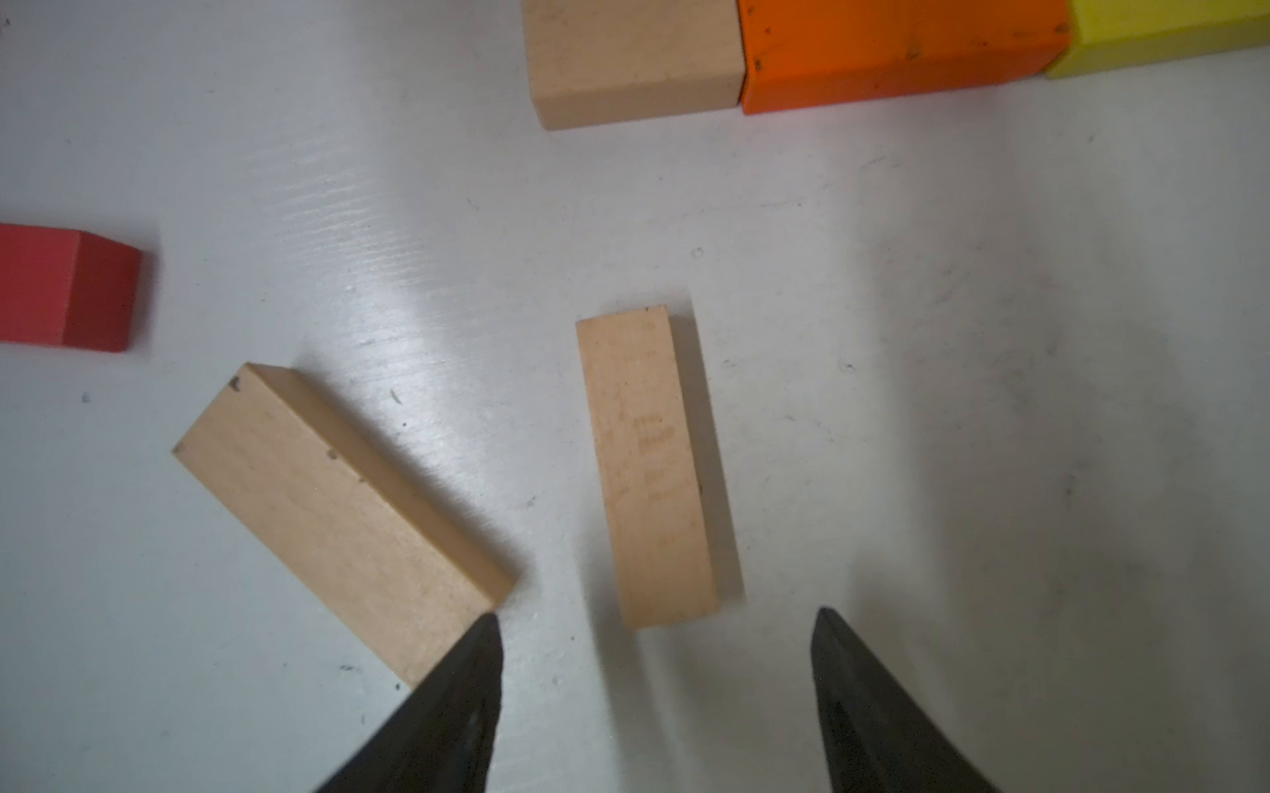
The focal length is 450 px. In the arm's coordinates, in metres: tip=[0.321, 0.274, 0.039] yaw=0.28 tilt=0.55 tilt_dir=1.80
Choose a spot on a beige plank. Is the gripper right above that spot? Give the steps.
Beige plank: pixel (650, 486)
Going straight down, the gripper lands at: (642, 610)
Error right in the image ≈ 0.002 m
Error up in the image ≈ 0.029 m
Image right, in the arm's axes = (cos(yaw), sin(yaw)) = (cos(0.28), sin(0.28)) = (0.961, 0.276)
Image up, in the arm's axes = (-sin(yaw), cos(yaw)) = (-0.276, 0.961)
Move = error right × image right + error up × image up = 0.002 × (0.961, 0.276) + 0.029 × (-0.276, 0.961) = (-0.006, 0.028) m
Goal = tip + move = (0.321, 0.274) + (-0.006, 0.028) = (0.315, 0.302) m
Distance to move = √((-0.006)² + 0.028²) = 0.029 m
Lined up (within 0.02 m)? 0.029 ≥ 0.02, so no
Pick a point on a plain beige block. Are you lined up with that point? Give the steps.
Plain beige block: pixel (624, 59)
Going straight down, the gripper lands at: (642, 610)
Error right in the image ≈ -0.006 m
Error up in the image ≈ 0.136 m
Image right, in the arm's axes = (cos(yaw), sin(yaw)) = (cos(0.28), sin(0.28)) = (0.961, 0.276)
Image up, in the arm's axes = (-sin(yaw), cos(yaw)) = (-0.276, 0.961)
Move = error right × image right + error up × image up = -0.006 × (0.961, 0.276) + 0.136 × (-0.276, 0.961) = (-0.043, 0.129) m
Goal = tip + move = (0.321, 0.274) + (-0.043, 0.129) = (0.278, 0.403) m
Distance to move = √((-0.043)² + 0.129²) = 0.136 m
Lined up (within 0.02 m)? 0.136 ≥ 0.02, so no
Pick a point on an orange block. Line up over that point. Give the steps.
Orange block: pixel (827, 51)
Going straight down, the gripper lands at: (642, 610)
Error right in the image ≈ 0.050 m
Error up in the image ≈ 0.138 m
Image right, in the arm's axes = (cos(yaw), sin(yaw)) = (cos(0.28), sin(0.28)) = (0.961, 0.276)
Image up, in the arm's axes = (-sin(yaw), cos(yaw)) = (-0.276, 0.961)
Move = error right × image right + error up × image up = 0.050 × (0.961, 0.276) + 0.138 × (-0.276, 0.961) = (0.010, 0.146) m
Goal = tip + move = (0.321, 0.274) + (0.010, 0.146) = (0.331, 0.420) m
Distance to move = √(0.010² + 0.146²) = 0.146 m
Lined up before moving (within 0.02 m)? 0.146 ≥ 0.02, so no
